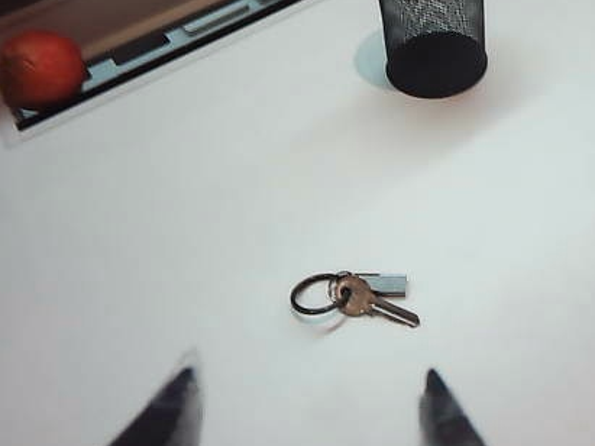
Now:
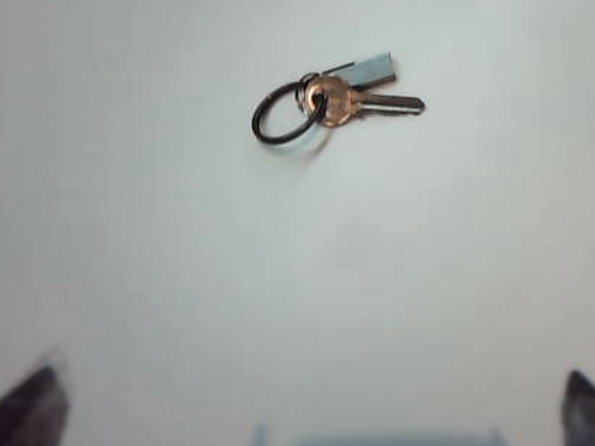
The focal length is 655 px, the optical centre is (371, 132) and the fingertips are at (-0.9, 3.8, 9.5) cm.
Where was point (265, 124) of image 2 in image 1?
[300, 296]
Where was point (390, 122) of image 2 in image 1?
[391, 326]
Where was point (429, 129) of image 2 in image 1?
[417, 338]
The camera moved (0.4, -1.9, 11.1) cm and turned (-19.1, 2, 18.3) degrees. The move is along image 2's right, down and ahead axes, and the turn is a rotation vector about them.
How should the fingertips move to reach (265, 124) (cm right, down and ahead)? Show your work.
Same point in image 1: (300, 296)
Lens distortion: small
Without the rotation = (300, 296) rotated by (19.1, -2, -18.3) degrees = (299, 95)
Parallax in x = 299 − 265 = 34 px
Pixels from centre = 299 − 371 = -72 px
Depth = (focal length × move right − pixels from centre × move ahead) ÷ parallax = (655 × 0.4 − (-72) × 11.1) ÷ 34 = (262 − (-799.2)) ÷ 34 = 1061.2 ÷ 34 = 31.2 cm
Right of the camera = (x − centre x) × depth ÷ focal length = (265 − 371) × 31.2 ÷ 655 = -5.0 cm
Down from the camera = (y − centre y) × depth ÷ focal length = (124 − 132) × 31.2 ÷ 655 = -0.4 cm
From the fingertips = (right, down, depth) − fingertips = (-5.0, -0.4, 31.2) − (-0.9, 3.8, 9.5) = (-4.1, -4.2, 21.7) cm
Between the fingers? no
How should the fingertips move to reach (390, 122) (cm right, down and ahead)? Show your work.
Same point in image 1: (391, 326)
Lens distortion: small
Without the rotation = (391, 326) rotated by (19.1, -2, -18.3) degrees = (391, 94)
Parallax in y = 94 − 122 = -28 px
Pixels from centre = 94 − 132 = -38 px
Depth = (focal length × move down − pixels from centre × move ahead) ÷ parallax = (655 × (-1.9) − (-38) × 11.1) ÷ (-28) = (-1244.5 − (-421.8)) ÷ (-28) = -822.7 ÷ (-28) = 29.4 cm
Right of the camera = (x − centre x) × depth ÷ focal length = (390 − 371) × 29.4 ÷ 655 = 0.9 cm
Down from the camera = (y − centre y) × depth ÷ focal length = (122 − 132) × 29.4 ÷ 655 = -0.4 cm
From the fingertips = (right, down, depth) − fingertips = (0.9, -0.4, 29.4) − (-0.9, 3.8, 9.5) = (1.8, -4.2, 19.9) cm
Between the fingers? no
